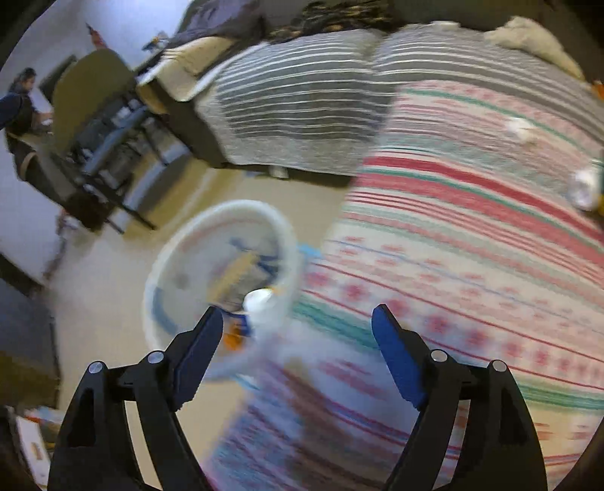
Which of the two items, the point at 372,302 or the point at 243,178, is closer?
the point at 372,302

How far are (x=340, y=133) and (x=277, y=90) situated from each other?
0.560 feet

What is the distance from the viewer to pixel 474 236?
0.128m

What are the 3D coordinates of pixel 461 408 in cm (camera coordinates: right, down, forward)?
(9.1, 8.8, 8.2)

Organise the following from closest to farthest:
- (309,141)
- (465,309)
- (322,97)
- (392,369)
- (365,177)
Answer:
(392,369), (465,309), (365,177), (322,97), (309,141)

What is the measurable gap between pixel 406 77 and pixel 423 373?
15.68 inches

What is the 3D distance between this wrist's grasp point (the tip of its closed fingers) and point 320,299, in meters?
0.026

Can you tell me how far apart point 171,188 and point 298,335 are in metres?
1.129

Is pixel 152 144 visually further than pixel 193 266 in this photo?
Yes

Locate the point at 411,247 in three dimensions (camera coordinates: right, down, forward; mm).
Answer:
(76, -2, 142)

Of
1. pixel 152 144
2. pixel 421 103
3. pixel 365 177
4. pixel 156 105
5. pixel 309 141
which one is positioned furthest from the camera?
pixel 152 144

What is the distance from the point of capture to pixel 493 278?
0.110 meters

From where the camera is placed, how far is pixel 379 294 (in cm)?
13.5

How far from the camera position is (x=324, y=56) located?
32.5 cm

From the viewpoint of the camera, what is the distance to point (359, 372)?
0.115 meters

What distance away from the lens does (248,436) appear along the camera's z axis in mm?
113

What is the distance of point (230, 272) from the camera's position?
12.00 inches

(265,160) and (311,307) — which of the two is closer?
(311,307)

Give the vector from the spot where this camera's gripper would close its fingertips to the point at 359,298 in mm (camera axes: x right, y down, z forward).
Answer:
(37, -6, 10)

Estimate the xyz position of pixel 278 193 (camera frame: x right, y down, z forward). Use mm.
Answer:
(-59, -172, 695)

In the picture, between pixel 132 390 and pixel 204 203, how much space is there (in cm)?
85.1

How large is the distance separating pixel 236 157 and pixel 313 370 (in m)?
0.720

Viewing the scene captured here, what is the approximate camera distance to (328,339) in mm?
133

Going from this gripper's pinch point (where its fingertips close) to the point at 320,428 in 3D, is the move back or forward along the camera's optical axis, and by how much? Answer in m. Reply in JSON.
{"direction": "back", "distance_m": 0.026}

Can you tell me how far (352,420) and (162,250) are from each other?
87.6 centimetres

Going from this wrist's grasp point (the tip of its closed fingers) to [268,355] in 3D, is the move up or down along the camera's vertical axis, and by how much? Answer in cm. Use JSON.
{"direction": "down", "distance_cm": 3.5}

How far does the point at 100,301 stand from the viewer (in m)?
0.829
